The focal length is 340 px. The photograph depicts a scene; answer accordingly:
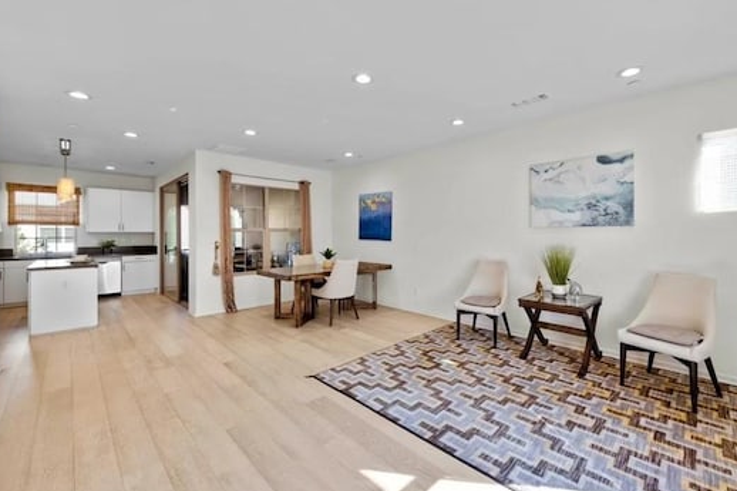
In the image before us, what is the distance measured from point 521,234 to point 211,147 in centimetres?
447

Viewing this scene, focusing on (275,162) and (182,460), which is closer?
(182,460)

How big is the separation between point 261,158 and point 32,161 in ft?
13.2

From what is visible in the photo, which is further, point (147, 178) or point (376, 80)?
point (147, 178)

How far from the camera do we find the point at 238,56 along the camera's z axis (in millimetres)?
2427

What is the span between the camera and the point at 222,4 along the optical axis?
73.3 inches

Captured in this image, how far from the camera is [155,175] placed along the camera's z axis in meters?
7.63

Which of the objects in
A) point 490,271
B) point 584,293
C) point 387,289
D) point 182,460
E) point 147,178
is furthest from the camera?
point 147,178

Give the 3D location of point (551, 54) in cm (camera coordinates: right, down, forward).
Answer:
(131, -136, 226)

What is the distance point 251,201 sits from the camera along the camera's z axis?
606 cm

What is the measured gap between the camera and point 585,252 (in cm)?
337

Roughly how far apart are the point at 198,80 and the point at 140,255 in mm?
5774

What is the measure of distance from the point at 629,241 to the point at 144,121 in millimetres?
5270

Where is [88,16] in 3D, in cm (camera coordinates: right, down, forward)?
(-157, -130, 203)

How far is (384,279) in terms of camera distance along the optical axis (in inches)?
232

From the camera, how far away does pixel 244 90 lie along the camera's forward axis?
3.04 metres

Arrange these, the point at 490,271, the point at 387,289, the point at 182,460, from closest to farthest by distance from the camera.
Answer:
the point at 182,460 < the point at 490,271 < the point at 387,289

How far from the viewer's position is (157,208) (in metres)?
7.58

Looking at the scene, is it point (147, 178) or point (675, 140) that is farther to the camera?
point (147, 178)

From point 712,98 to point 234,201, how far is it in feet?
20.0

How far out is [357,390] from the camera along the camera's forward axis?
2.78m

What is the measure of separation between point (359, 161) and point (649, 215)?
432cm

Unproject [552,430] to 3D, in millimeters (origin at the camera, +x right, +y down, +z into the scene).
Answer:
(1195, 1187, 2113)
